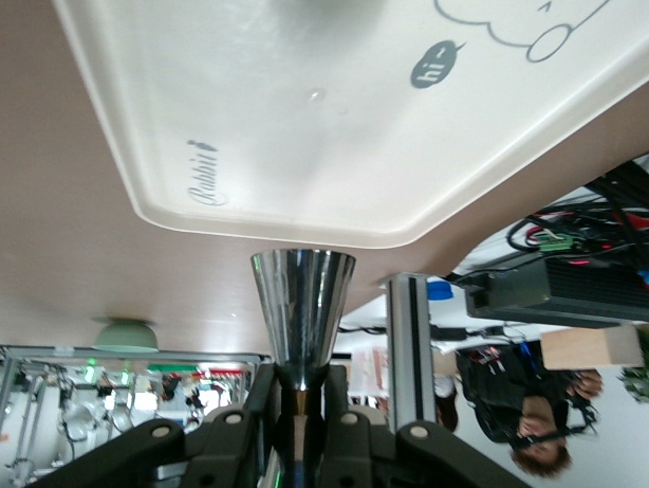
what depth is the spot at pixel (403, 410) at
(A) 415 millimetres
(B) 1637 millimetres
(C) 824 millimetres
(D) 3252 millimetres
A
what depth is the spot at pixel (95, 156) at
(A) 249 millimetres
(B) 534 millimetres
A
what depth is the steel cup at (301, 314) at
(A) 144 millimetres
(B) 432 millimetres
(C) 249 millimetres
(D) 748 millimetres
A
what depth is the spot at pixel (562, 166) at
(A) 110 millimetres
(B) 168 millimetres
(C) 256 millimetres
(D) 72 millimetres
C
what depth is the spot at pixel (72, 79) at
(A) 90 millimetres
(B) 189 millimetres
B
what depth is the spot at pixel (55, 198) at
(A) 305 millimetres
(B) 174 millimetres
A
